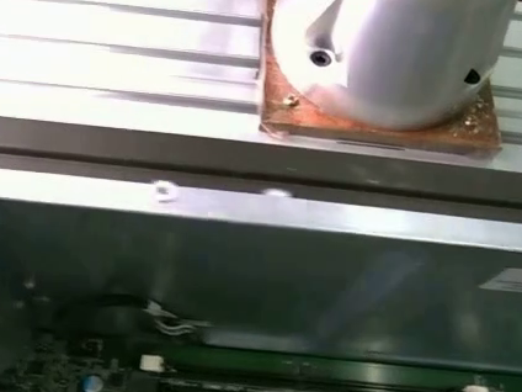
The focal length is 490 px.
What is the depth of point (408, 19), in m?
0.254
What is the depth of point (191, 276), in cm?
16.6
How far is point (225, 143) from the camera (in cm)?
10.2
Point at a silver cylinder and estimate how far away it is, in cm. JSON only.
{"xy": [387, 53], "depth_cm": 27.3}
